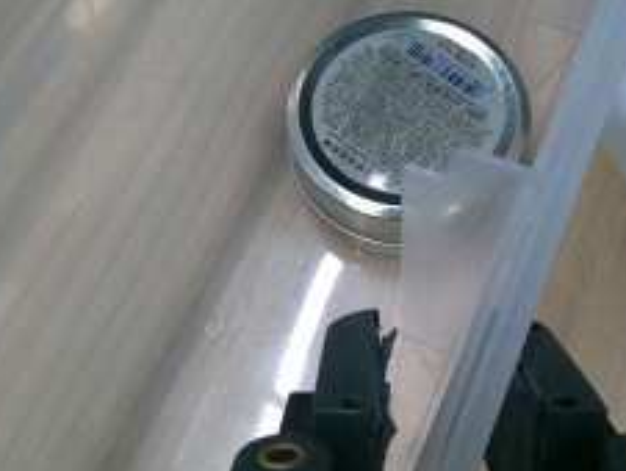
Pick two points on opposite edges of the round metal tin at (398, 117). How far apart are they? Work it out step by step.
Real size ≈ 6.9 cm
Edge pixels: (303, 189), (496, 44)
Size in pixels = √((496 − 303)² + (189 − 44)²) = 241 px
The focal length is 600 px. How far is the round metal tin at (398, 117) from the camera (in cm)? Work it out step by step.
Distance = focal length × real size / size in pixels = 600 × 6.9 / 241 = 17.2 cm
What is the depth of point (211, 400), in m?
0.173
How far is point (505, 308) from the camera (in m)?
0.082
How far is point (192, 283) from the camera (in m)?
0.183
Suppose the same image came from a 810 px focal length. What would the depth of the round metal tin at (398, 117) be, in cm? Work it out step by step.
Distance = focal length × real size / size in pixels = 810 × 6.9 / 241 = 23.2 cm
